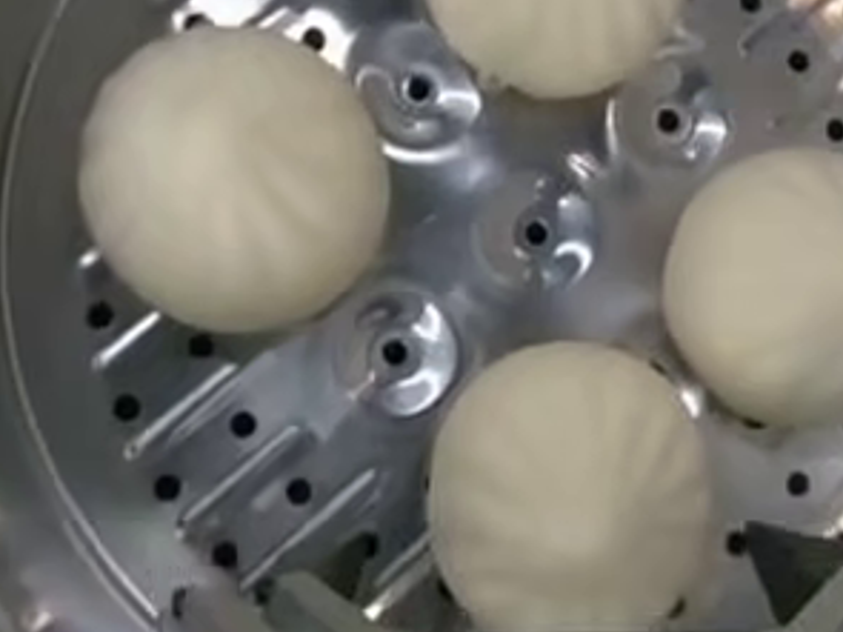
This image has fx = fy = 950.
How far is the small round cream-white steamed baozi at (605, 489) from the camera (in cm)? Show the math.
True size: about 6.6 cm
Edges: (430, 489), (710, 489)
Size in pixels = 710 - 430 = 280 px
Depth = focal length * true size / size in pixels = 950 * 6.6 / 280 = 22.4 cm
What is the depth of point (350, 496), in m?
0.254
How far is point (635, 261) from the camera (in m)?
0.261
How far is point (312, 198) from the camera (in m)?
0.214
